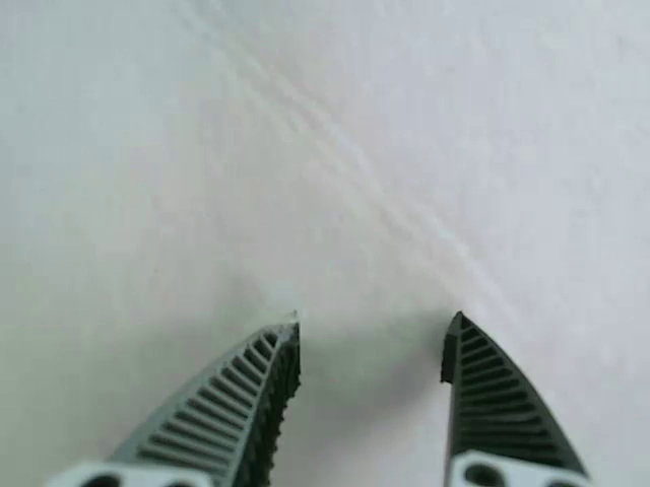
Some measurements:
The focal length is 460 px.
<question>From the camera, how far is the spot at pixel (577,53)? Measure in mm.</question>
<answer>130 mm or so.</answer>
<question>distance from camera to the spot at pixel (380,388)? Measure in mm.</question>
<answer>Somewhere near 135 mm.</answer>
<question>Camera-to-spot at pixel (89,337) range? Measure in mm.</question>
<answer>The camera is 141 mm from the spot at pixel (89,337).</answer>
<question>Let me know the depth of the spot at pixel (620,296). Measure in mm.</question>
<answer>It's roughly 129 mm from the lens.</answer>
<question>What's the camera's distance to the spot at pixel (215,235)? Measure in mm.</question>
<answer>Depth: 138 mm.</answer>
<question>Along the viewing direction, how far away is the spot at pixel (12,182)? Measure in mm.</question>
<answer>142 mm from the camera.</answer>
<question>Give me the direct distance from the spot at pixel (380,388) to the spot at pixel (620,296). Measure in mm.</question>
<answer>Estimated: 72 mm.</answer>
